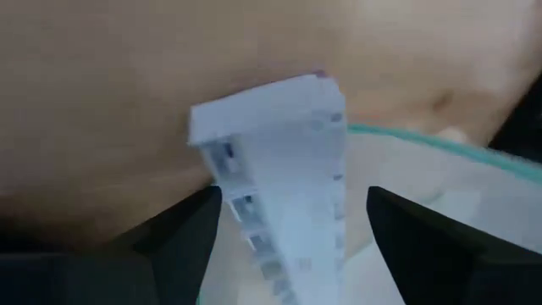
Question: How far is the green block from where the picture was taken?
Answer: Can't see any green block

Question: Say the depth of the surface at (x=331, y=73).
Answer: About 5.2 in

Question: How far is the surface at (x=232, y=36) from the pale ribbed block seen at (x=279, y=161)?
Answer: About 1.9 in

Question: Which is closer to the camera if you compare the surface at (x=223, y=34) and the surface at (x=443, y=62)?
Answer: The surface at (x=223, y=34)

